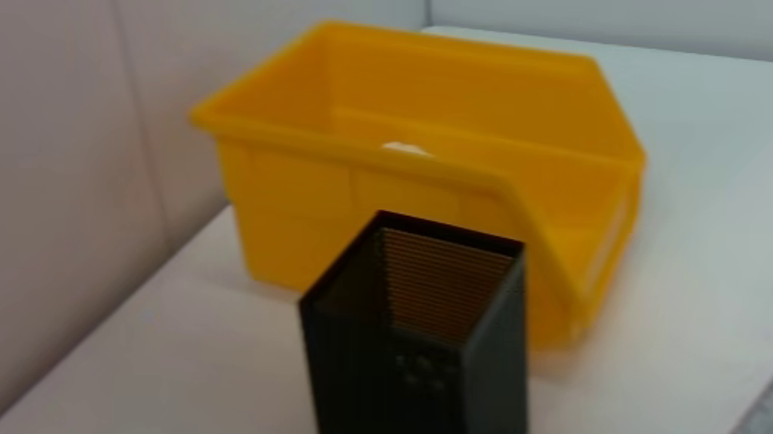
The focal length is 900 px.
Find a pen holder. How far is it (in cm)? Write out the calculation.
Location: (416, 318)
Edge pixels: (305, 341), (525, 341)
Apparent size = 525 − 305 = 220 px
True size ≈ 9.4 cm
Distance = focal length × true size / apparent size = 900 × 9.4 / 220 = 38.5 cm
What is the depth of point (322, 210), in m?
0.47
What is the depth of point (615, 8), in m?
0.81
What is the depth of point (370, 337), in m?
0.33
